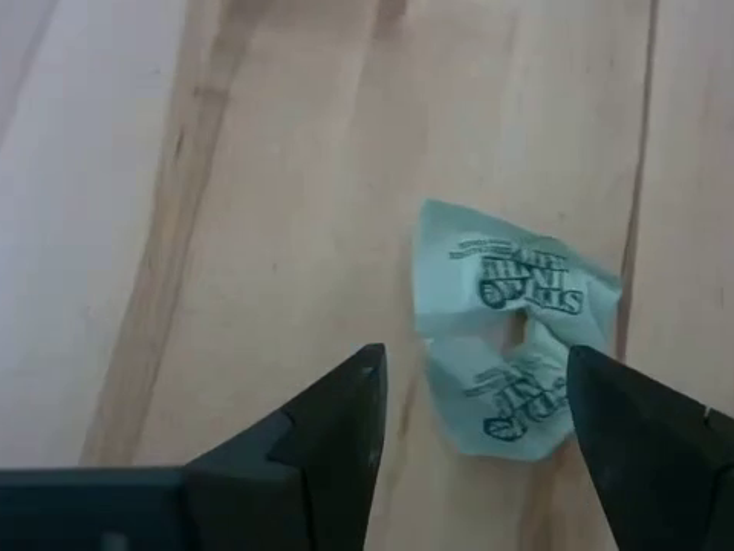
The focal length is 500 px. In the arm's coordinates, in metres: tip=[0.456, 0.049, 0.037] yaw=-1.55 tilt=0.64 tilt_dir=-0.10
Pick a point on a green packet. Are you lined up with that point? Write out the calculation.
Green packet: pixel (496, 273)
Going straight down, the gripper lands at: (474, 369)
Error right in the picture ≈ 0.006 m
Error up in the picture ≈ 0.024 m
Picture right, in the arm's axes = (cos(yaw), sin(yaw)) = (cos(-1.55), sin(-1.55)) = (0.021, -1.000)
Picture up, in the arm's axes = (-sin(yaw), cos(yaw)) = (1.000, 0.021)
Move = error right × picture right + error up × picture up = 0.006 × (0.021, -1.000) + 0.024 × (1.000, 0.021) = (0.024, -0.005) m
Target = tip + move = (0.456, 0.049) + (0.024, -0.005) = (0.480, 0.044) m
Length of the move = √(0.024² + (-0.005)²) = 0.025 m
Lined up (within 0.02 m)? 0.025 ≥ 0.02, so no
